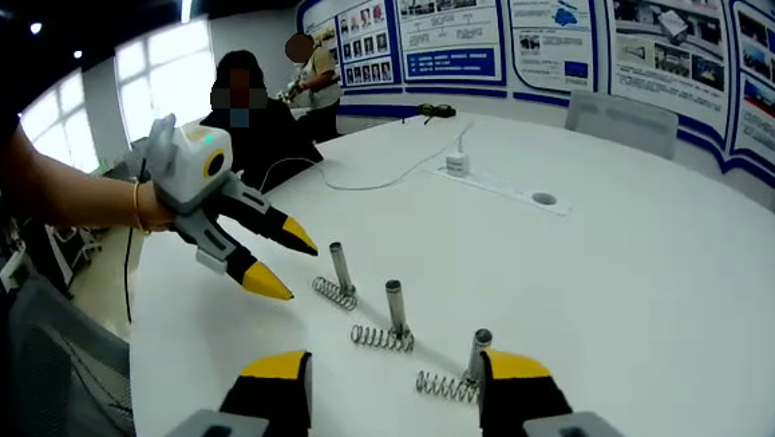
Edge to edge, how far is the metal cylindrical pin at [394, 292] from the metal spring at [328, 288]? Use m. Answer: Approx. 0.05m
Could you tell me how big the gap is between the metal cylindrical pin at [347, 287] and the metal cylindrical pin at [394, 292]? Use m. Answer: Approx. 0.07m
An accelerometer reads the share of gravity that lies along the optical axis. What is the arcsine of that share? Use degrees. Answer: Approx. 30 deg
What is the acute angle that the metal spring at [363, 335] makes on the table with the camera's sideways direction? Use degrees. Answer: Approx. 18 deg
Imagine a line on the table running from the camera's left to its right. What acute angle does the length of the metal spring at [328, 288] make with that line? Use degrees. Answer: Approx. 38 deg
